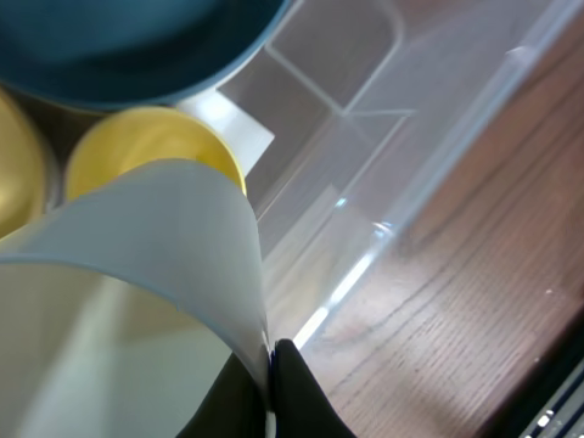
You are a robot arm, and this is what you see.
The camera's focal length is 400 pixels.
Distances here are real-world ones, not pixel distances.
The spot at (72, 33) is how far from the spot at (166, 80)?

63 mm

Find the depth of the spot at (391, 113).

281 mm

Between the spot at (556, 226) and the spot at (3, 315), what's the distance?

360 mm

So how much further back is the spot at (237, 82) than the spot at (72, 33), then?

59 mm

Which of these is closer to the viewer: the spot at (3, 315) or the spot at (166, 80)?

The spot at (3, 315)

